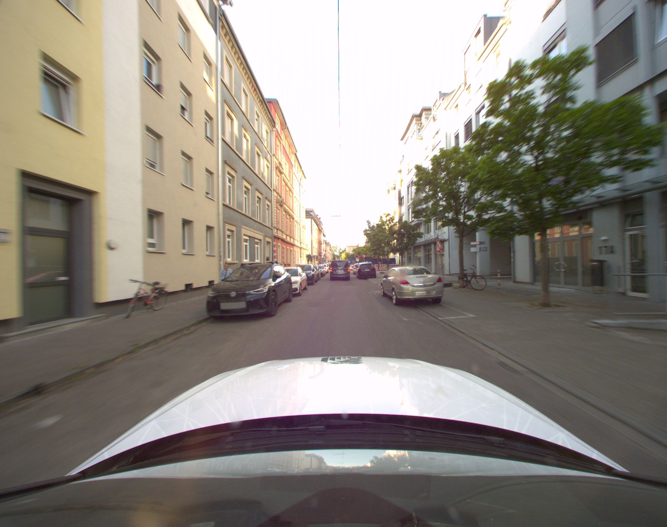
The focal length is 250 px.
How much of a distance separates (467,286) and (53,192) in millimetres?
15291

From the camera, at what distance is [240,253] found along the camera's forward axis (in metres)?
16.3

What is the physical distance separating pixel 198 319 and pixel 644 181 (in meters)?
13.7

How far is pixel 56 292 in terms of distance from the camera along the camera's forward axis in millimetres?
5964

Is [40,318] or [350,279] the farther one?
[350,279]

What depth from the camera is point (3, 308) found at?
4.67 metres

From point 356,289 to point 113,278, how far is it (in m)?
10.6

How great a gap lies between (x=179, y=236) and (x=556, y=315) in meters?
12.4

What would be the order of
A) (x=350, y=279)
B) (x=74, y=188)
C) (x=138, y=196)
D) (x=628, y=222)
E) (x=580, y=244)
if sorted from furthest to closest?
(x=350, y=279)
(x=580, y=244)
(x=628, y=222)
(x=138, y=196)
(x=74, y=188)

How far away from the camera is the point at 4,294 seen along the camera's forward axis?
470cm

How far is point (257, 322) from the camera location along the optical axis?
6738 mm

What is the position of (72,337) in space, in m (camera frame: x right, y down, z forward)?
(-5.57, 1.57, 5.24)

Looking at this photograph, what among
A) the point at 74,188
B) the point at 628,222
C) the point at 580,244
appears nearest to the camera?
the point at 74,188

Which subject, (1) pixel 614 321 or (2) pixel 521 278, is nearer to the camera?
(1) pixel 614 321

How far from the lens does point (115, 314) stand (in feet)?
23.6

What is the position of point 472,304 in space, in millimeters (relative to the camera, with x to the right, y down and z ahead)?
(4479, 1412, 8327)

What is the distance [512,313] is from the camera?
674 cm

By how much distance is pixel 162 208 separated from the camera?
29.3 ft

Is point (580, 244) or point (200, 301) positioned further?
point (580, 244)

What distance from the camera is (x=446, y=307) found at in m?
8.24

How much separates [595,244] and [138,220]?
1666cm

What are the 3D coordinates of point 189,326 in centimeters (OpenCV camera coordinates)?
(-383, 163, 644)

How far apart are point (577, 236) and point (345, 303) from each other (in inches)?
426
